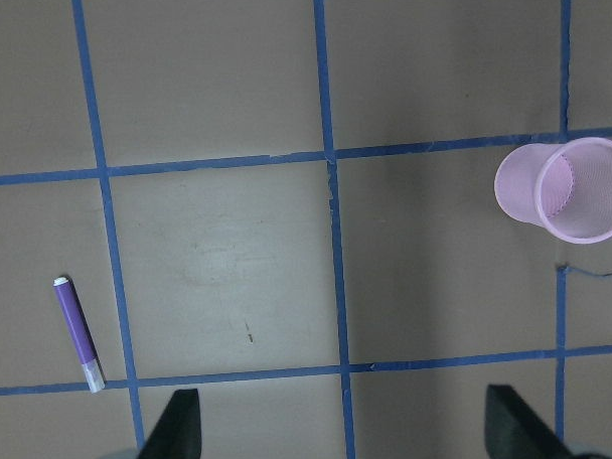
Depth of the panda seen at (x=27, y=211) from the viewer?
Not found
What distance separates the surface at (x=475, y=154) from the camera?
485 mm
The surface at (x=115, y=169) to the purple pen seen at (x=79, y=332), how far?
183 mm
